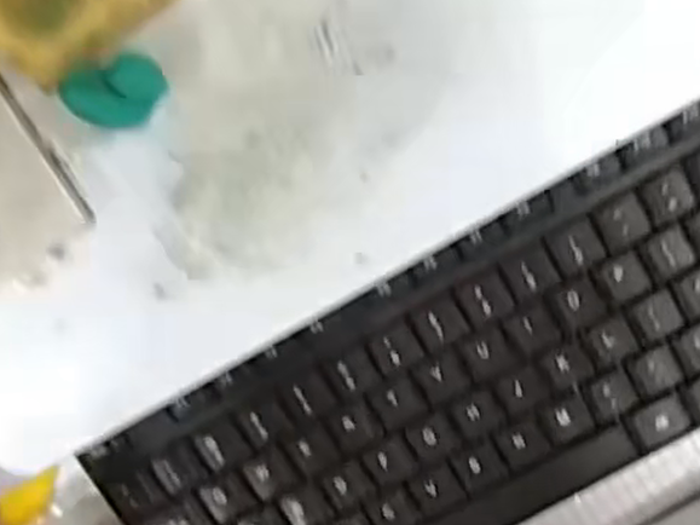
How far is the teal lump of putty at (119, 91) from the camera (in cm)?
24.2
